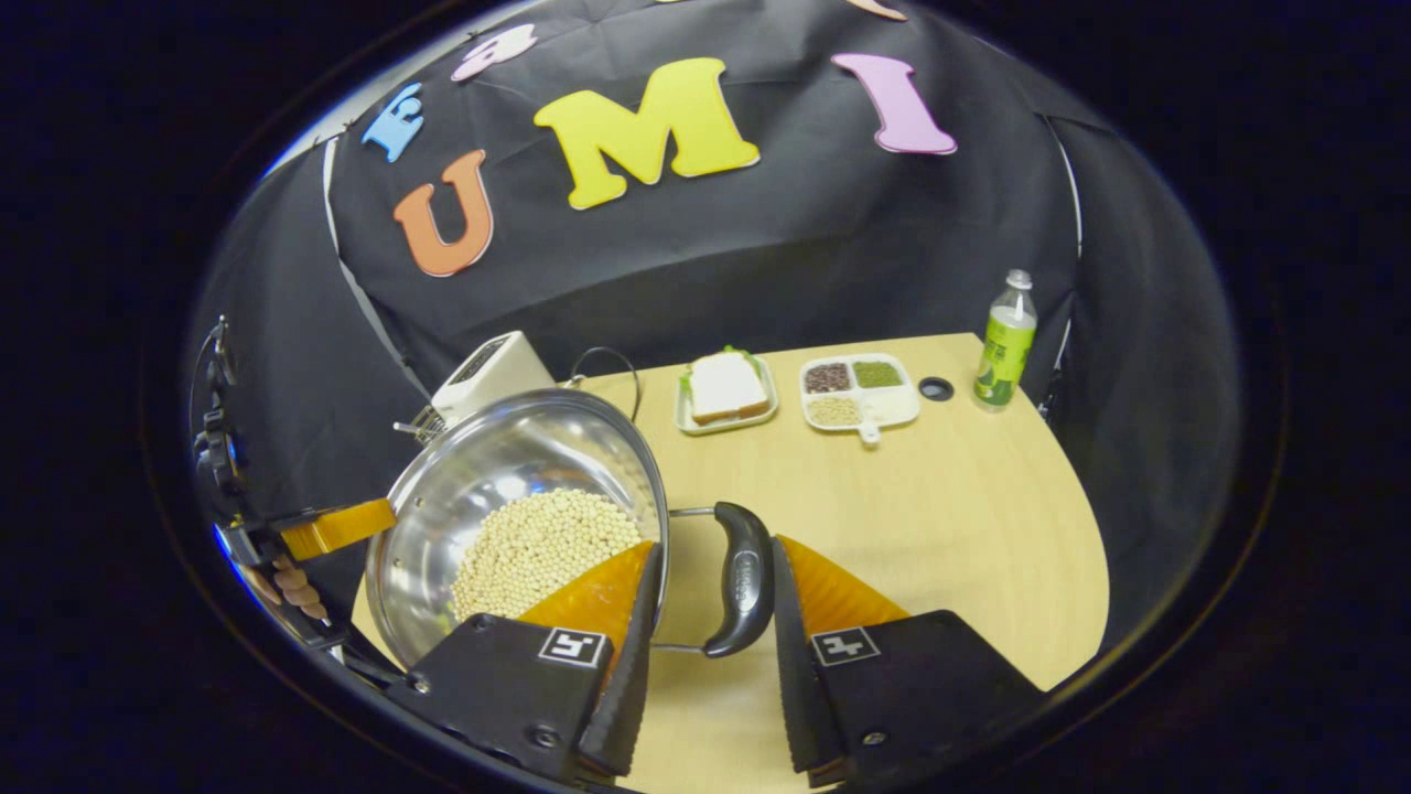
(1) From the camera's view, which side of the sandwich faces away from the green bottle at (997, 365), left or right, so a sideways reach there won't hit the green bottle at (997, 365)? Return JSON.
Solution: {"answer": "left"}
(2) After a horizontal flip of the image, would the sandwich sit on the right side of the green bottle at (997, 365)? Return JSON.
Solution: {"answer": "yes"}
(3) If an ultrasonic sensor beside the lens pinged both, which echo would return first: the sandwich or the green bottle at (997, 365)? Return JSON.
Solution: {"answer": "the green bottle"}
